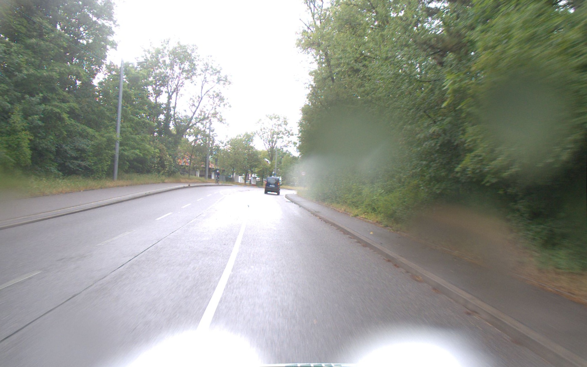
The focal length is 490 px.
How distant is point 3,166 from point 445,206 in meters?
19.6

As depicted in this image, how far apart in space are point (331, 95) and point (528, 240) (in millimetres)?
26623

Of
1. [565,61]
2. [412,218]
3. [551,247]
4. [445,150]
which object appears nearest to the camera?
[565,61]

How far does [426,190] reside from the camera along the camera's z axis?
1549 centimetres

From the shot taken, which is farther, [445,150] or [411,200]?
[411,200]

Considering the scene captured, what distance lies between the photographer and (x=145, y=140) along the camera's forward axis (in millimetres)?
45220

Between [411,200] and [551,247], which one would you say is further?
[411,200]

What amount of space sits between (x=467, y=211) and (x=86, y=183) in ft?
73.9

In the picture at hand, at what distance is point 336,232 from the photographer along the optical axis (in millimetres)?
14600

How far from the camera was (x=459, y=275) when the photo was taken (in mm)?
7654

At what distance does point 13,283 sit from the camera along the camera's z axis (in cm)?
682

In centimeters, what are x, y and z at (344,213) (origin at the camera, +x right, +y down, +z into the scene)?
(206, 139, 2189)

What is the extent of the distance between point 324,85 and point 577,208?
3578 cm

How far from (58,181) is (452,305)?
24623mm

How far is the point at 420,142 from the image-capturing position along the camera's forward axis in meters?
13.4

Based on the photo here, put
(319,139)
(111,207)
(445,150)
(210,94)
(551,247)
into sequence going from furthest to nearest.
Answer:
1. (210,94)
2. (319,139)
3. (111,207)
4. (445,150)
5. (551,247)

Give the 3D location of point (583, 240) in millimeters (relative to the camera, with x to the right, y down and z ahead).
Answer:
(4487, 897, 7758)

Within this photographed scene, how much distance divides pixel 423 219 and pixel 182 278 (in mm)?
8120

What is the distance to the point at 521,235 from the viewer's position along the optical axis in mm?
9453

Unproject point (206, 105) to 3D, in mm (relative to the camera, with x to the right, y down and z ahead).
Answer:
(-12064, -9451, 65154)

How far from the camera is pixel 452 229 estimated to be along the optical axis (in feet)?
43.0

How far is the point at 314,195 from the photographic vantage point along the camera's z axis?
124 feet

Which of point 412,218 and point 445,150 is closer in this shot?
point 445,150
